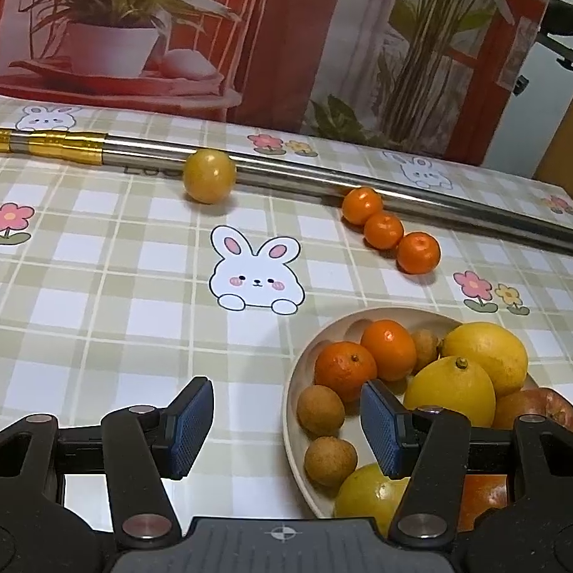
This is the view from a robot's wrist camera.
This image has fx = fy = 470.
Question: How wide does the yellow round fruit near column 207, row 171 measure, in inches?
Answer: Best guess: 1.8 in.

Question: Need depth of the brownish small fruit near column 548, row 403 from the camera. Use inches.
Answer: Close to 9.3 in.

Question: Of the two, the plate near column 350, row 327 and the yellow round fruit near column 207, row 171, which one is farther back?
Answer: The yellow round fruit.

